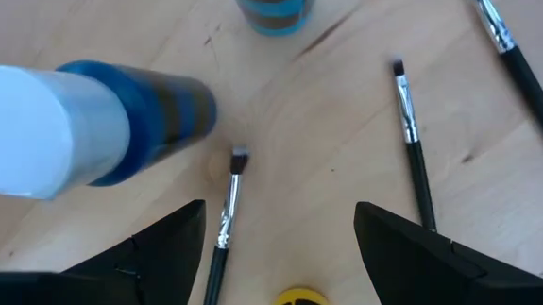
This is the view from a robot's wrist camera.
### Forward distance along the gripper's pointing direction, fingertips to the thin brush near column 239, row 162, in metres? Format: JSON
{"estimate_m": 0.047}

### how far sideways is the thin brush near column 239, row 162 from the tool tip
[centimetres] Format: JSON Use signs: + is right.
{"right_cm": -1.6}

